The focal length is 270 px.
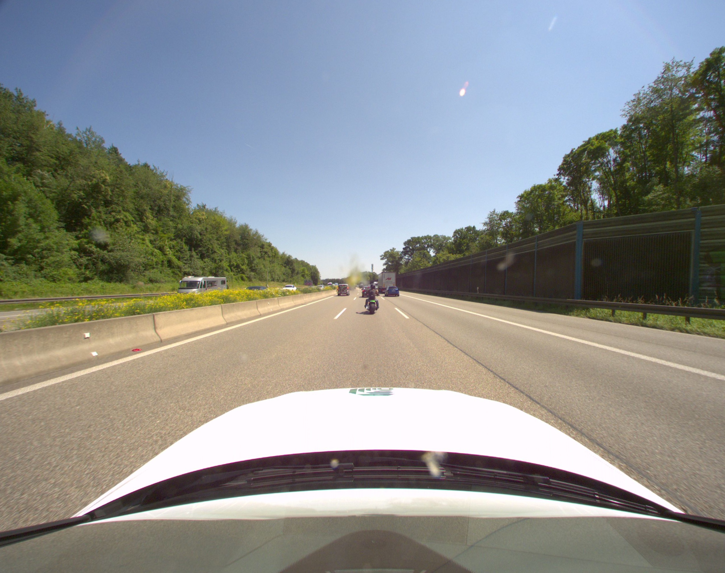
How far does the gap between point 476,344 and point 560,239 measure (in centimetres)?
1378

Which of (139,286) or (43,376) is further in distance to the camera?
(139,286)

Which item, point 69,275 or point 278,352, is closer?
point 278,352

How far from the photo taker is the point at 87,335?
19.0 feet

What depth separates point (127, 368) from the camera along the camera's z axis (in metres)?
5.21

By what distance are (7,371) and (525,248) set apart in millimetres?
24087

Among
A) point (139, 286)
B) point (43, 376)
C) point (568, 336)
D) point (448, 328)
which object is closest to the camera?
point (43, 376)

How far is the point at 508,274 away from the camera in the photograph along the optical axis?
2244 cm

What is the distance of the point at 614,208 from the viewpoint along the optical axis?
170 ft

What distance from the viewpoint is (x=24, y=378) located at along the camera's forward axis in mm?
4620

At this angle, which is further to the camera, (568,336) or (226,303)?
(226,303)

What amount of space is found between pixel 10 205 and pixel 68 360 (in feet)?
116

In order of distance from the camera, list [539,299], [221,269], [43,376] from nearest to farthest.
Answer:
[43,376] → [539,299] → [221,269]

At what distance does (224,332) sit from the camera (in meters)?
9.13

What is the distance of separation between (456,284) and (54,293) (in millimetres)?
41798

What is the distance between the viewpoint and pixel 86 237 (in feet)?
110

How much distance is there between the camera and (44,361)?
4938mm

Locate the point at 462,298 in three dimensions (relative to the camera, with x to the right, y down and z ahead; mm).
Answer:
(10297, 1496, 29475)

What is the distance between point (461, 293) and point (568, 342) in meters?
23.7

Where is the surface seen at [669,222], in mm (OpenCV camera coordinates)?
(13928, -2836, 12512)

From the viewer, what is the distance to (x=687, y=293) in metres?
12.1

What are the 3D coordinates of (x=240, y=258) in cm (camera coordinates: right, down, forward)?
(-3453, -702, 7369)

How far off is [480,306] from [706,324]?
10.6m
